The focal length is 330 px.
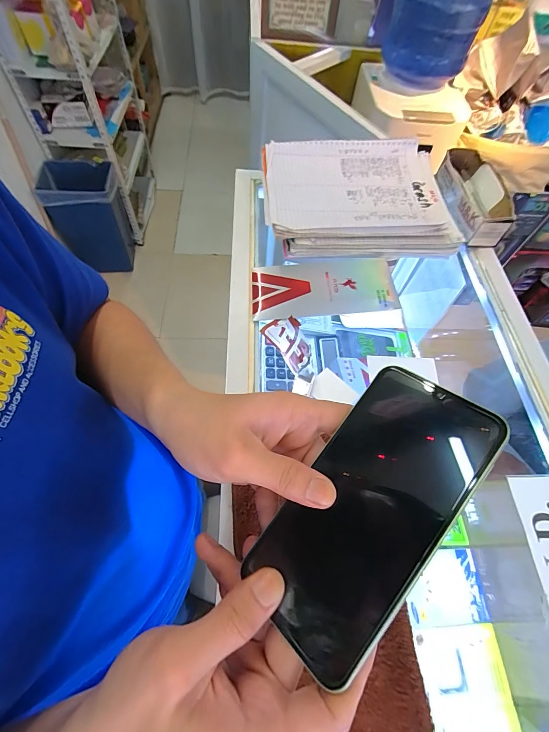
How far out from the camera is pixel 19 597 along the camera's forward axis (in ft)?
0.671

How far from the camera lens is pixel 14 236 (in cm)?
22.8

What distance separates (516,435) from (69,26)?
192.6cm

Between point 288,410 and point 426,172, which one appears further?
point 426,172

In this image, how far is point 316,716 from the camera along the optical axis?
0.500ft

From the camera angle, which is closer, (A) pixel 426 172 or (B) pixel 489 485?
(A) pixel 426 172

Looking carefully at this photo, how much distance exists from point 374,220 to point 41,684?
23.31 inches

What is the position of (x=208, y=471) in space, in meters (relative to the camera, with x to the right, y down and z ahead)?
(-0.038, 0.061, 0.192)

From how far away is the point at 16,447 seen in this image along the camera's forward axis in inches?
8.02

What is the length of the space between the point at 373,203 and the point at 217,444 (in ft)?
1.532

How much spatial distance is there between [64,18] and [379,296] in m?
1.658

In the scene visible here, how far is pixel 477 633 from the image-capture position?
49.2cm

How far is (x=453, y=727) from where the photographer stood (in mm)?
432

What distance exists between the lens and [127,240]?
2000 mm

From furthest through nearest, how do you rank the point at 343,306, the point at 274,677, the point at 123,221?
1. the point at 123,221
2. the point at 343,306
3. the point at 274,677

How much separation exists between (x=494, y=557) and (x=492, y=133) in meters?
1.431

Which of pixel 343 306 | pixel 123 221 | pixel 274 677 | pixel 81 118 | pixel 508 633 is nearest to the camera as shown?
pixel 274 677

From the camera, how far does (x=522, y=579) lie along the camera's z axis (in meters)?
0.516

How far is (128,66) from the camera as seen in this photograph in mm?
1964

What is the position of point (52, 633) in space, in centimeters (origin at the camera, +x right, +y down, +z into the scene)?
(-15.8, 19.0, 23.6)

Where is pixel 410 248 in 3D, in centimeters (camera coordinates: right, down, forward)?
(19.6, -16.9, 48.1)

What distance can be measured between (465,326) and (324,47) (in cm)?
108.6

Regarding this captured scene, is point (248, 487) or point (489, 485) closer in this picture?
point (248, 487)
